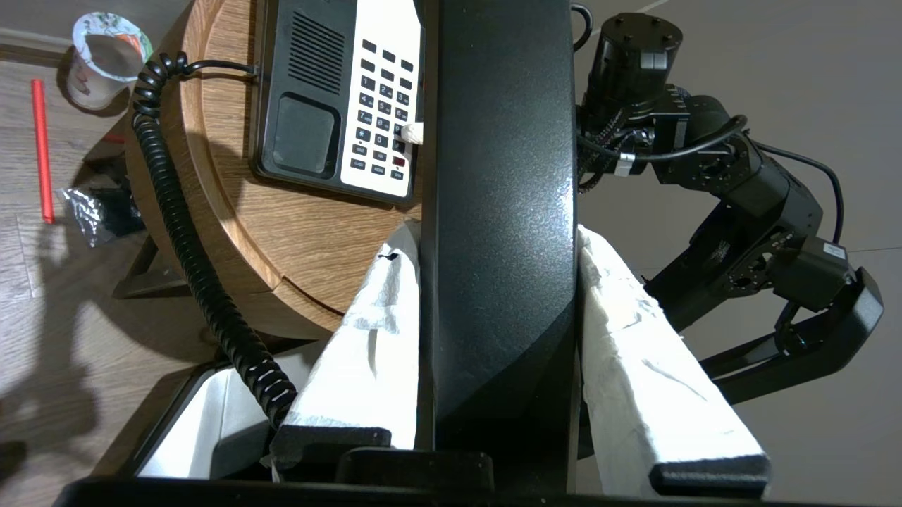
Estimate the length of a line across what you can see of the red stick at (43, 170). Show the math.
True size ≈ 23.6 cm
Endpoints: (36, 79), (48, 222)
Apparent size = √((48 - 36)² + (222 - 79)²) = 144 px
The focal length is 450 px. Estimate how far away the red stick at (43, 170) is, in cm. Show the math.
Depth = focal length · true size / apparent size = 450 · 23.6 / 144 = 73.8 cm
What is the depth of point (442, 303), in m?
0.093
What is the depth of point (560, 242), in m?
0.095
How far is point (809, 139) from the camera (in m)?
0.753
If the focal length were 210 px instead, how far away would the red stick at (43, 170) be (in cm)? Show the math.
Depth = focal length · true size / apparent size = 210 · 23.6 / 144 = 34.4 cm
